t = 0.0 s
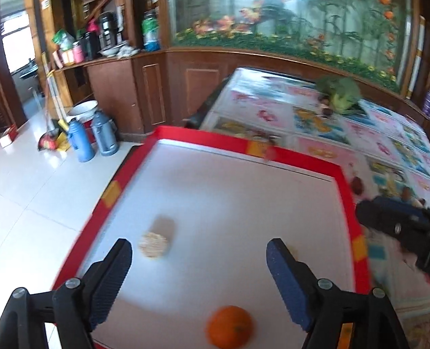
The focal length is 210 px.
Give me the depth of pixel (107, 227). ~172 mm
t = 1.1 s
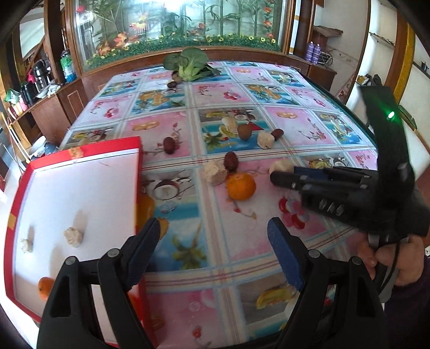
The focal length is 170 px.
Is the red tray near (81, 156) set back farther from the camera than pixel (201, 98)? no
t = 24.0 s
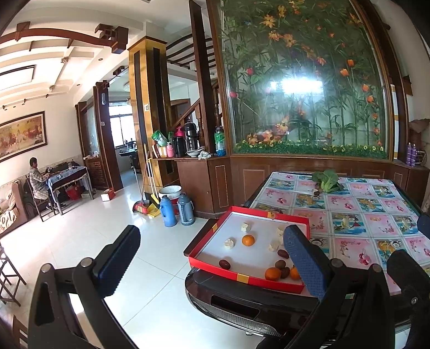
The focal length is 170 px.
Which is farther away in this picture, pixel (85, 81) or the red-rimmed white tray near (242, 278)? pixel (85, 81)
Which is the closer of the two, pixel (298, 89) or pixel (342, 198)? pixel (342, 198)
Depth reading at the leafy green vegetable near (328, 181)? ~609 mm
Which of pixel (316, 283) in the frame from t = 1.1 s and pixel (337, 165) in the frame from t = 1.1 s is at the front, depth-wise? pixel (316, 283) in the frame from t = 1.1 s
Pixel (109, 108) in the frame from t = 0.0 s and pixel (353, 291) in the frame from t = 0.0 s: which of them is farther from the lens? pixel (109, 108) in the frame from t = 0.0 s
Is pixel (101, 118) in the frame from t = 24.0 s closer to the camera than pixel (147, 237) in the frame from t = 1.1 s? no
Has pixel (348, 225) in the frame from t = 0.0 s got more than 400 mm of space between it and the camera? no
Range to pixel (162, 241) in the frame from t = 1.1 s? ~151 mm
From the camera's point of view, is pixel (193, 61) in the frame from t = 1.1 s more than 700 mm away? no
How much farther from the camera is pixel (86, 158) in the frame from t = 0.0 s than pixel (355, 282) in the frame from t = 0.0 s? ~1242 mm
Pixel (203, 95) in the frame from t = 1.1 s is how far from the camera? ~341 mm
